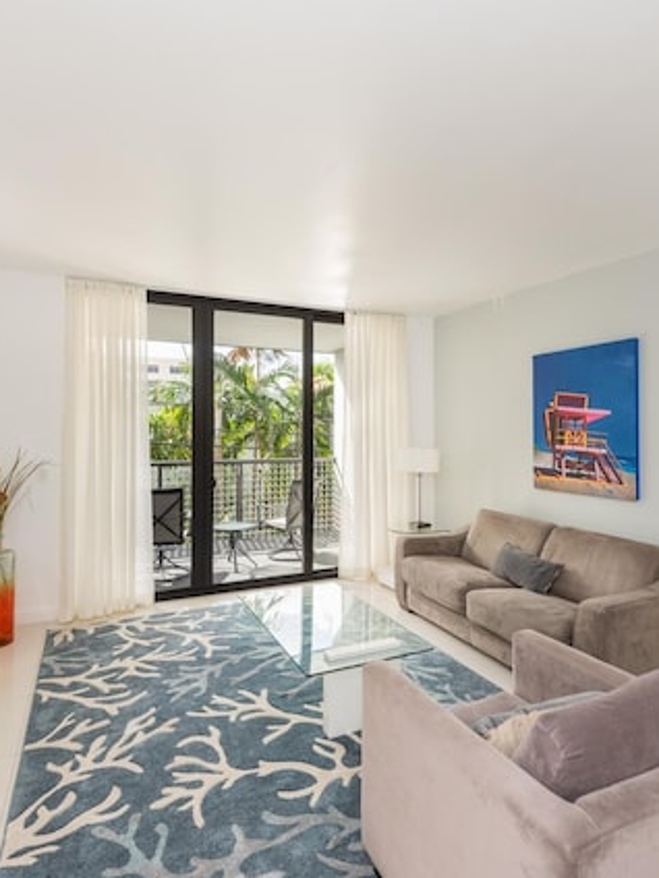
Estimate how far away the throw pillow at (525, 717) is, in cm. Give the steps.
Opposite edges: (473, 728), (602, 692)
Real span ~ 36.6 cm
Apparent span = sqrt((602 - 473)**2 + (728 - 692)**2) = 134 px
Focal length ~ 560 px
Depth = focal length * real span / apparent span = 560 * 36.6 / 134 = 153.0 cm
